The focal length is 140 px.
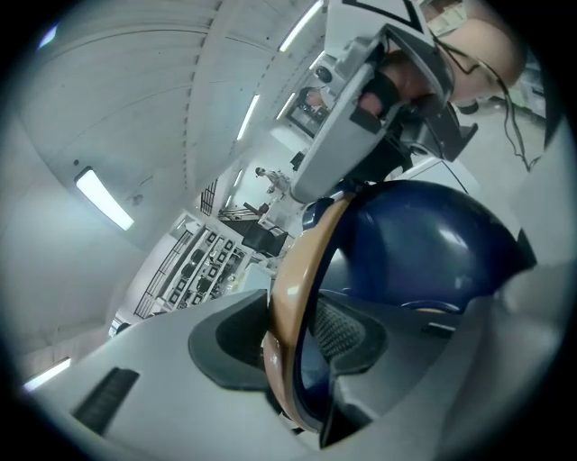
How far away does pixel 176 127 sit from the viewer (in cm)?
141.1

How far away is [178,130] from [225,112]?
3.932 ft

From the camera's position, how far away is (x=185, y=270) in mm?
2218

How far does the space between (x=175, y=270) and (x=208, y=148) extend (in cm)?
279.2

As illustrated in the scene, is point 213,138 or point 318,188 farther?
point 213,138

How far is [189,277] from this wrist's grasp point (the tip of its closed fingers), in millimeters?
2980

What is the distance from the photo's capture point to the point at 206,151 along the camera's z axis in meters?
2.658

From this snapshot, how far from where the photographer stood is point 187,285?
2.126 m

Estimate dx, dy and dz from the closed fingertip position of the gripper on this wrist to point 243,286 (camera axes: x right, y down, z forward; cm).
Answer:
(-63.0, 82.3, 170.2)

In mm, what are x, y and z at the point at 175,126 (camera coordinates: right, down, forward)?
(-1641, -1468, 1379)

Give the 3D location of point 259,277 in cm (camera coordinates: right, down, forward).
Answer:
(-45.2, 83.8, 209.3)

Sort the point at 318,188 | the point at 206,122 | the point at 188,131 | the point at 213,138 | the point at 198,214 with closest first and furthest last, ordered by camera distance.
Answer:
the point at 318,188, the point at 188,131, the point at 206,122, the point at 213,138, the point at 198,214

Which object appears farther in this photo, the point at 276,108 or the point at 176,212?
the point at 276,108

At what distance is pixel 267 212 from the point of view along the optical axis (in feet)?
11.450

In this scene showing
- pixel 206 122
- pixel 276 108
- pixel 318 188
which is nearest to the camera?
pixel 318 188

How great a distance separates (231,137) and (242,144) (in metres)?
1.061

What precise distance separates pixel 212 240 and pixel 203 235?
0.304 metres

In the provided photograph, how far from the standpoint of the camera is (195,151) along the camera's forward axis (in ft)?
6.855

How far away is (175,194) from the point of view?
102.26 inches

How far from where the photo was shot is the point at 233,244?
2.924 meters

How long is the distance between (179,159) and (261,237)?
217.1 cm

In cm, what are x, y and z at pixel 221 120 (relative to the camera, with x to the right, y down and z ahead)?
(-139.5, -225.5, 228.5)

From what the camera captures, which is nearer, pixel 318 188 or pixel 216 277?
pixel 318 188

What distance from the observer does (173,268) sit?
217.5cm

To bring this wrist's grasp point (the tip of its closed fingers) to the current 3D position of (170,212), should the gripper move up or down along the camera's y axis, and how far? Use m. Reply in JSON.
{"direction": "up", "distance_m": 0.388}

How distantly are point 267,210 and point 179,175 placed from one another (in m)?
2.259
